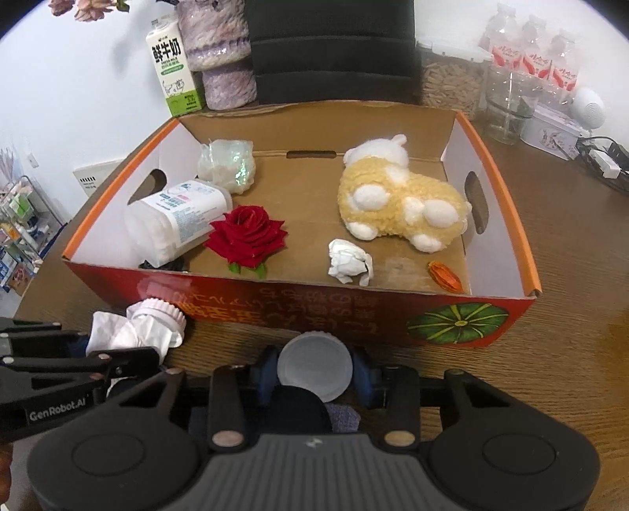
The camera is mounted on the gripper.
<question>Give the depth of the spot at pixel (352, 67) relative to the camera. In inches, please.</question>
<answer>Along the camera's viewing axis, the spot at pixel (352, 67) is 13.5 in out.</answer>
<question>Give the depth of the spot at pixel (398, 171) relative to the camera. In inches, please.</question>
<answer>Along the camera's viewing axis, the spot at pixel (398, 171) is 7.8 in out.</answer>
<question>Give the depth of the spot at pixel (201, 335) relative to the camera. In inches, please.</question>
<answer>Along the camera's viewing axis, the spot at pixel (201, 335) is 8.0 in out.</answer>
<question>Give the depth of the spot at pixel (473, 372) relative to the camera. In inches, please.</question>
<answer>Along the camera's viewing axis, the spot at pixel (473, 372) is 6.6 in out.</answer>
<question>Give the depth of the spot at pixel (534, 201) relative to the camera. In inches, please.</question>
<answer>Along the camera's viewing axis, the spot at pixel (534, 201) is 10.0 in out.</answer>
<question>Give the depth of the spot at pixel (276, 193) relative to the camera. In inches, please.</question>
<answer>Along the camera's viewing axis, the spot at pixel (276, 193) is 11.1 in out.</answer>
